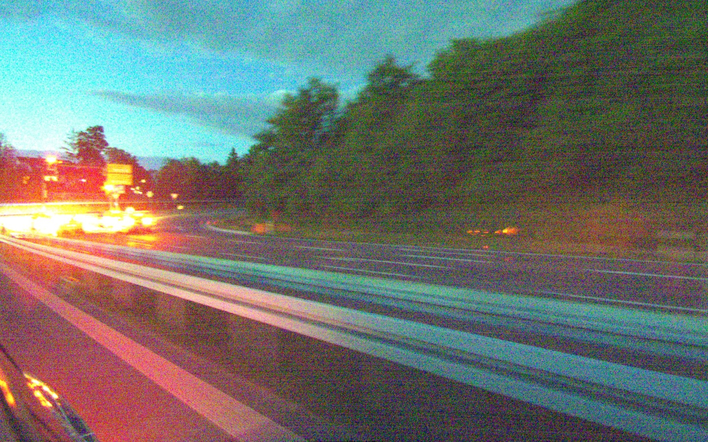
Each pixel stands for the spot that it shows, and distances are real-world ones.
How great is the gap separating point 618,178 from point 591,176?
1079mm

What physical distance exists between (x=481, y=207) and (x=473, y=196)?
792mm

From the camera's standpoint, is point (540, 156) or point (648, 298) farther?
point (540, 156)

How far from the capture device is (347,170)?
27.5m

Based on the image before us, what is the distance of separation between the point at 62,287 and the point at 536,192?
65.2 feet

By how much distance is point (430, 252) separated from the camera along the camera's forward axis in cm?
1396

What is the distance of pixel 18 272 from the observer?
35.0 ft

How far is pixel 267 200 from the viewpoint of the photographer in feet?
128

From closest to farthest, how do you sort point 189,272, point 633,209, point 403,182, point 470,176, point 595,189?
point 189,272 < point 633,209 < point 595,189 < point 470,176 < point 403,182

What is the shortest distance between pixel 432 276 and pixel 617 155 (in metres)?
14.2

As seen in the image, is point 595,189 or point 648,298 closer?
point 648,298

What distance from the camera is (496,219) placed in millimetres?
19507

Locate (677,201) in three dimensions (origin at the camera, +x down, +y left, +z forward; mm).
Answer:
(-739, -13513, 15120)

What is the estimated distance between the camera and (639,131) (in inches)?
654

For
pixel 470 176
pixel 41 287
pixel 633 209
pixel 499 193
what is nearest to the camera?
pixel 41 287

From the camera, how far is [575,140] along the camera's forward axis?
18489 mm

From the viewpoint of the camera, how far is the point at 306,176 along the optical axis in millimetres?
32143

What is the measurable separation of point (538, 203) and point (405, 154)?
8506 mm

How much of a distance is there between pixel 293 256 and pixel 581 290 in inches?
347

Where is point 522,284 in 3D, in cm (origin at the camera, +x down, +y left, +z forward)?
(125, -349, 737)

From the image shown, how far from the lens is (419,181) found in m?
23.9

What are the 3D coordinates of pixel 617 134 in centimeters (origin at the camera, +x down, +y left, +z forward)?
(-387, -1255, 1714)

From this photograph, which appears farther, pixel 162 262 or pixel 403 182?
pixel 403 182
